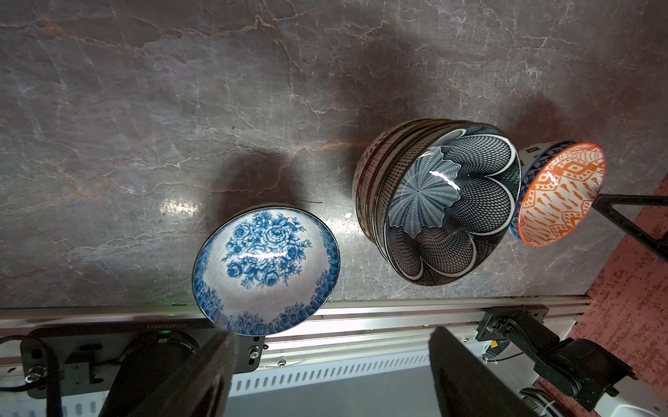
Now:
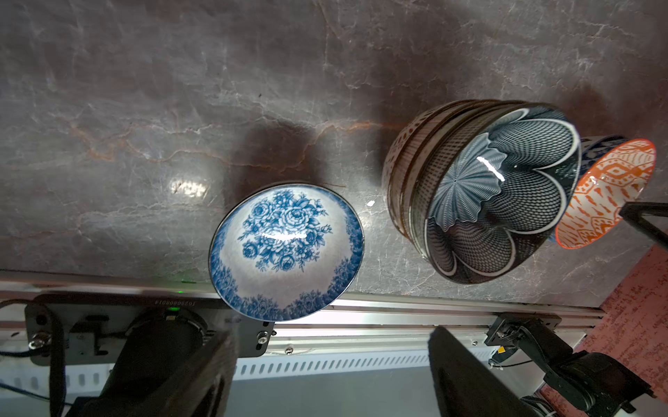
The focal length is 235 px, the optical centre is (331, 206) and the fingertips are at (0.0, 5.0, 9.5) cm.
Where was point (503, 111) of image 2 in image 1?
[444, 131]
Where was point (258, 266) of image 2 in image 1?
[243, 284]
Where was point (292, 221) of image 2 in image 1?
[273, 239]
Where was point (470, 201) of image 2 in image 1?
[434, 208]
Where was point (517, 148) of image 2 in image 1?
[468, 159]
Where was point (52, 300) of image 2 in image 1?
[47, 333]
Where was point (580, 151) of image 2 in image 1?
[519, 159]
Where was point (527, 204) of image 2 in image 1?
[483, 208]
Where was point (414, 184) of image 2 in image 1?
[374, 200]
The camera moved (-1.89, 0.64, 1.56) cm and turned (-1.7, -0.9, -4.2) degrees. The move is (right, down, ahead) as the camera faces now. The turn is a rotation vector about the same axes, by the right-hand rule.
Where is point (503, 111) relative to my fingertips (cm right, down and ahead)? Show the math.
Same point in image 1: (444, 131)
Lens distortion: small
Without the rotation = (444, 131) rotated by (1.7, 0.9, 4.2) degrees = (455, 131)
Disparity in x = 455 − 503 = -48 px
Pixels from centre = 455 − 331 = 124 px
Depth = (focal length × move right − pixels from centre × move ahead) / disparity = (235 × (-1.89) − 124 × 1.56) / (-48) = (-444.15 − 193.44) / (-48) = -637.59 / (-48) = 13.3 cm
Right of the camera ≈ 9.8 cm
Down from the camera ≈ -5.1 cm
From the fingertips = (right, down, depth) − fingertips = (9.8, -5.1, 13.3) − (0.0, 5.0, 9.5) = (9.8, -10.1, 3.8) cm
Between the fingers? no
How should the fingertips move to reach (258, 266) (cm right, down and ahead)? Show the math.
Same point in image 1: (243, 284)
Lens distortion: small
Without the rotation = (243, 284) rotated by (1.7, 0.9, 4.2) degrees = (243, 270)
Disparity in x = 243 − 258 = -15 px
Pixels from centre = 243 − 331 = -88 px
Depth = (focal length × move right − pixels from centre × move ahead) / disparity = (235 × (-1.89) − (-88) × 1.56) / (-15) = (-444.15 − (-137.28)) / (-15) = -306.87 / (-15) = 20.5 cm
Right of the camera ≈ -6.3 cm
Down from the camera ≈ 4.9 cm
From the fingertips = (right, down, depth) − fingertips = (-6.3, 4.9, 20.5) − (0.0, 5.0, 9.5) = (-6.3, -0.1, 11.0) cm
Between the fingers? no
